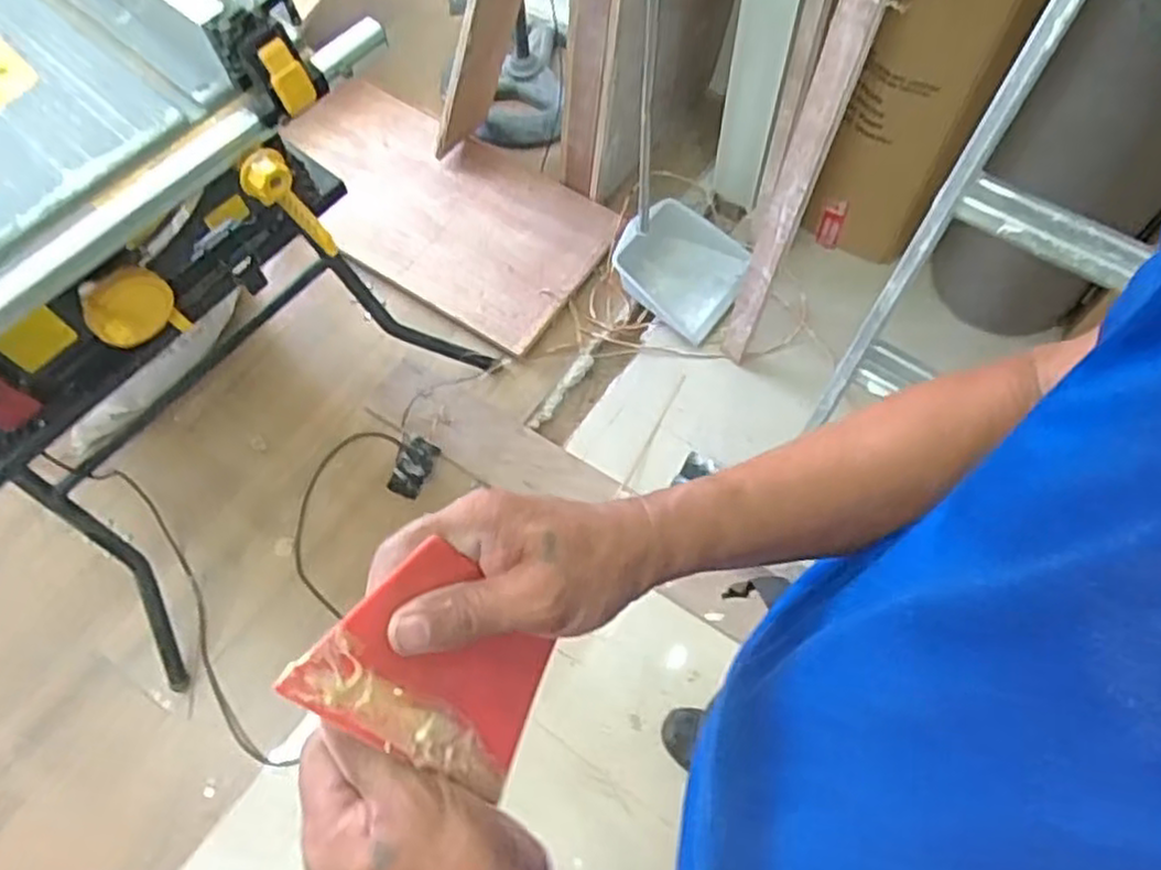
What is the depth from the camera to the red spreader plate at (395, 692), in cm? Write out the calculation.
Edges: (280, 674), (504, 785)
Actual span across the view ≈ 10.8 cm
Apparent span = √((504 − 280)² + (785 − 674)²) = 250 px
Focal length ≈ 790 px
Depth = focal length × actual span ÷ apparent span = 790 × 10.8 ÷ 250 = 34.1 cm
